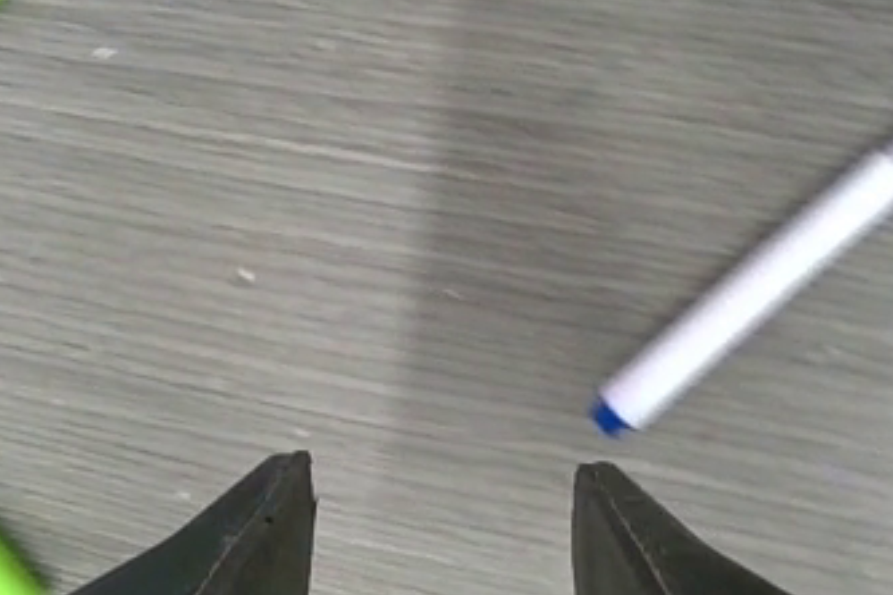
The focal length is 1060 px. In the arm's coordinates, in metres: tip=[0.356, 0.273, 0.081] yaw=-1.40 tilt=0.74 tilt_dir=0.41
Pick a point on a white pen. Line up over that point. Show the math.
White pen: at (883, 180)
Going straight down, the gripper lands at: (514, 391)
Gap right in the image ≈ 0.067 m
Gap up in the image ≈ 0.041 m
Image right, in the arm's axes = (cos(yaw), sin(yaw)) = (cos(-1.40), sin(-1.40)) = (0.170, -0.985)
Image up, in the arm's axes = (-sin(yaw), cos(yaw)) = (0.985, 0.170)
Move = gap right × image right + gap up × image up = 0.067 × (0.170, -0.985) + 0.041 × (0.985, 0.170) = (0.052, -0.059) m
Goal = tip + move = (0.356, 0.273) + (0.052, -0.059) = (0.408, 0.214) m
Distance to move = √(0.052² + (-0.059)²) = 0.079 m
Lined up already (within 0.02 m)? 0.079 ≥ 0.02, so no
